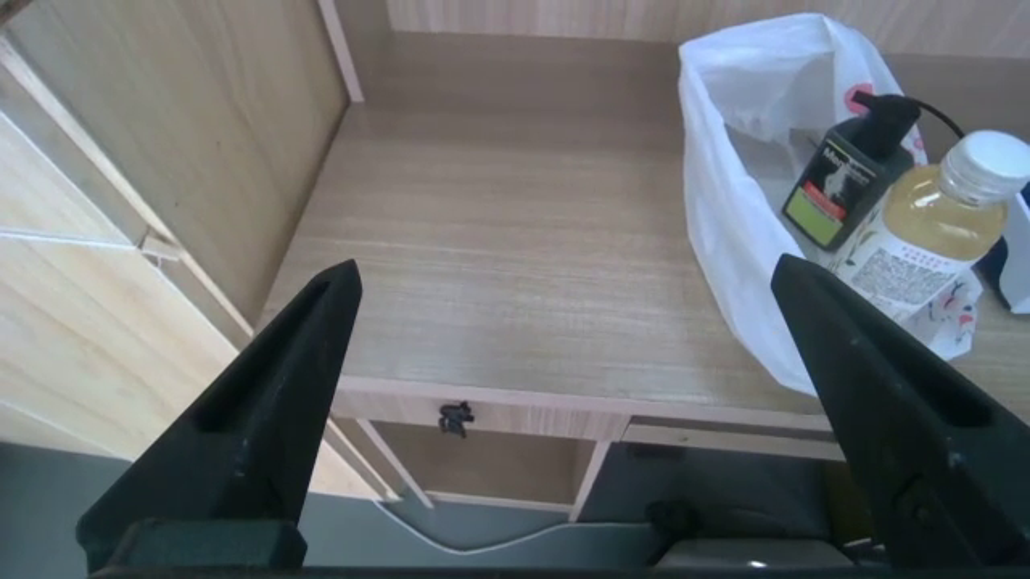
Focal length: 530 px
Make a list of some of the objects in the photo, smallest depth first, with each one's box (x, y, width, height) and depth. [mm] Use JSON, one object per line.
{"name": "clear bottle with white cap", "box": [829, 130, 201, 190], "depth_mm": 305}
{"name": "white plastic bag", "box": [679, 14, 303, 382], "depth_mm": 497}

